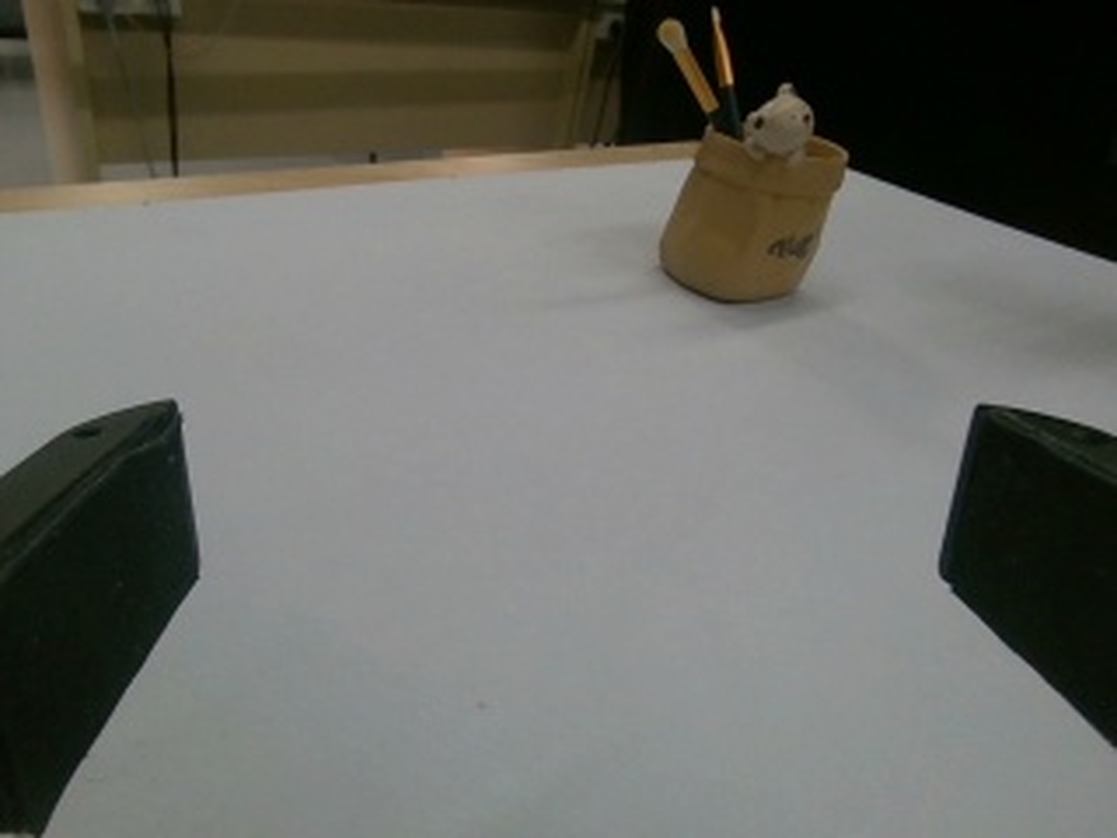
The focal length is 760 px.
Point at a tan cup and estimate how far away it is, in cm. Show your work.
Location: (741, 232)
Endpoints: (719, 297), (769, 159)
Size in the image = sqrt((769 - 719)^2 + (297 - 159)^2) = 147 px
Physical size ≈ 7.0 cm
Distance from the camera = focal length * physical size / size in the image = 760 * 7.0 / 147 = 36.2 cm
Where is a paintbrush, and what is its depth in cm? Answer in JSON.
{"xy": [692, 68], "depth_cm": 37.1}
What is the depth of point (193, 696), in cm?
17.3
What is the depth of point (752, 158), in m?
0.37
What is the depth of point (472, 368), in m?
0.31
